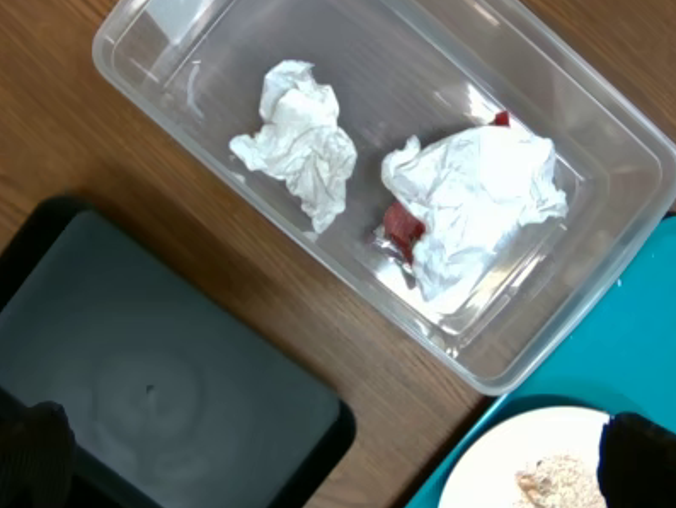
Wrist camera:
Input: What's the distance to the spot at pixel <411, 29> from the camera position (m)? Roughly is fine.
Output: 0.41 m
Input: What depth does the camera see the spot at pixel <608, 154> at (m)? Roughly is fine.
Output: 0.41 m
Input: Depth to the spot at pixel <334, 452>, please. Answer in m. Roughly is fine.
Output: 0.42 m
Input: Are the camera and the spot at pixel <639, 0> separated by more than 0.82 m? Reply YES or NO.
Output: NO
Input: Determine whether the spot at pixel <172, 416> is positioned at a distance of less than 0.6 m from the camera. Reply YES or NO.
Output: YES
